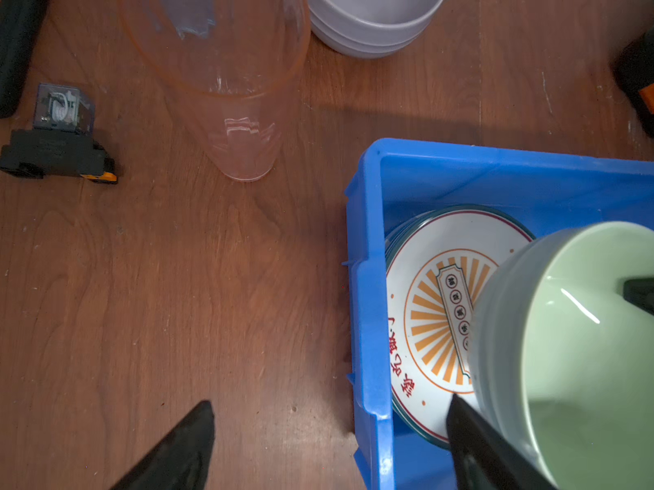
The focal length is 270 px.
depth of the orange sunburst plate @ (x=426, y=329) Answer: 24.1 centimetres.
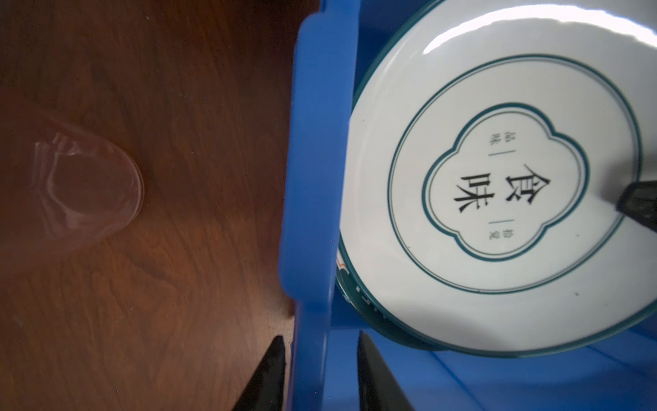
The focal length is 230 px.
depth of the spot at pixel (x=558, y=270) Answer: 14.9 centimetres.
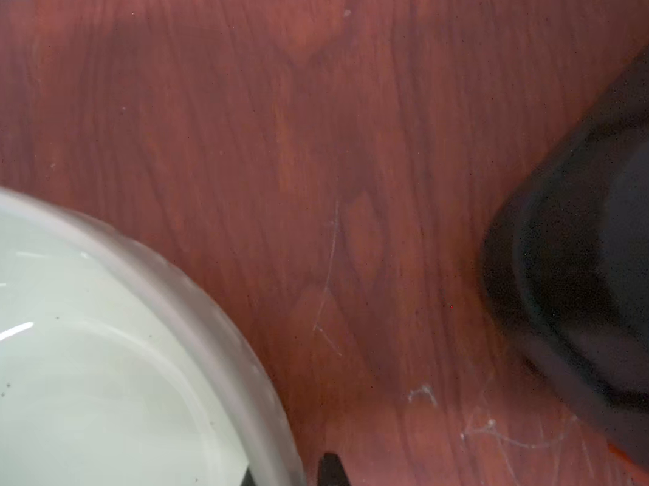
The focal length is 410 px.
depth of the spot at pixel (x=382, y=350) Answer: 13.2 centimetres.
